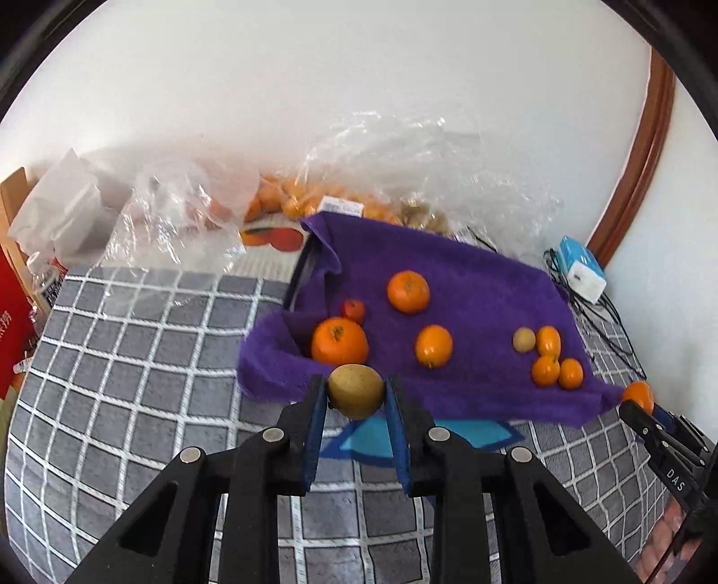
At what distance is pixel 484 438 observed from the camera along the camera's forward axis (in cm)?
19.2

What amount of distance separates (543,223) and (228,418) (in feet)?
1.66

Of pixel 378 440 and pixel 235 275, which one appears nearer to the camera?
pixel 378 440

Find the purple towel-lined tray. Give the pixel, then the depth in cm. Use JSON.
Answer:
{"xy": [471, 395], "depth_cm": 18.0}

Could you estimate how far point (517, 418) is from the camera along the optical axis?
0.661 feet

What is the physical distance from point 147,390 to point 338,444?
5.95 inches

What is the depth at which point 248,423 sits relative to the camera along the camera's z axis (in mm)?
167

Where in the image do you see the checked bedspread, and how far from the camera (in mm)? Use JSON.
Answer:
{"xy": [134, 360], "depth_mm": 173}

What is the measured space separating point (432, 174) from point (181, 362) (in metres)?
0.40

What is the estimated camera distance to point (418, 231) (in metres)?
0.32

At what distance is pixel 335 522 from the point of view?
0.440 feet

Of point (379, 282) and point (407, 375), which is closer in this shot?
point (407, 375)

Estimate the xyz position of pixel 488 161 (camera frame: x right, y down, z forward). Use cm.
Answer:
(21.5, -24.1, 35.8)

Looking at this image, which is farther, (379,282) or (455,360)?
(379,282)

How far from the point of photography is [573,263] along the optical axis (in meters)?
0.38

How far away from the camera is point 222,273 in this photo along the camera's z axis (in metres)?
0.25

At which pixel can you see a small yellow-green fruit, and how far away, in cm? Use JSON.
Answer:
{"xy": [355, 389], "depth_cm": 10.9}

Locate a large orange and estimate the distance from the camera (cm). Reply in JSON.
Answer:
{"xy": [339, 340], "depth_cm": 18.8}

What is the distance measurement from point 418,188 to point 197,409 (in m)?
0.39

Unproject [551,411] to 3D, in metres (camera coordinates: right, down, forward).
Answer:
(0.182, 0.092, 0.196)

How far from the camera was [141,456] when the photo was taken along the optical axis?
0.13 metres
